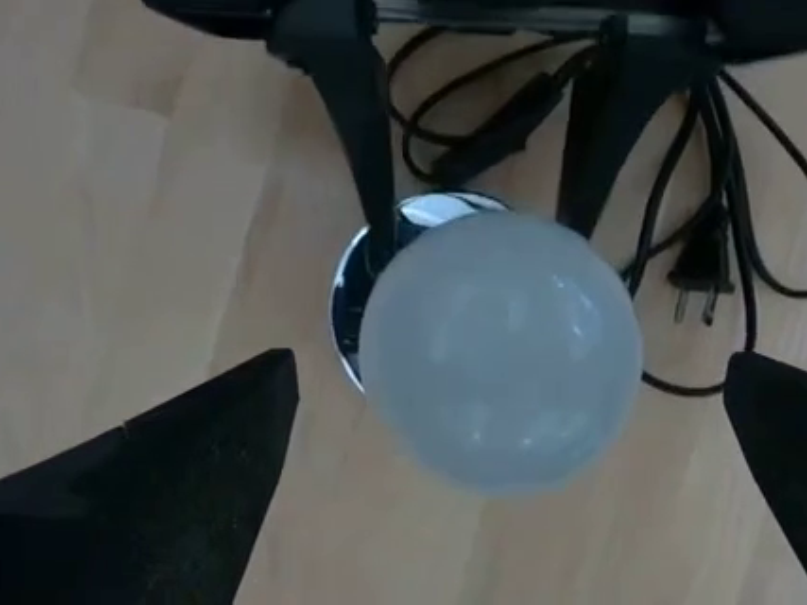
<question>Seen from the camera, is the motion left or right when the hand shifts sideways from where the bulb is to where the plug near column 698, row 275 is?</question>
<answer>Right.</answer>
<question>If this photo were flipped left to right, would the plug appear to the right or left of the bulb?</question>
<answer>Left.</answer>
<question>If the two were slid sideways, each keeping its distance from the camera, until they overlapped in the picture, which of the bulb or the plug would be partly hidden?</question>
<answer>The plug.</answer>
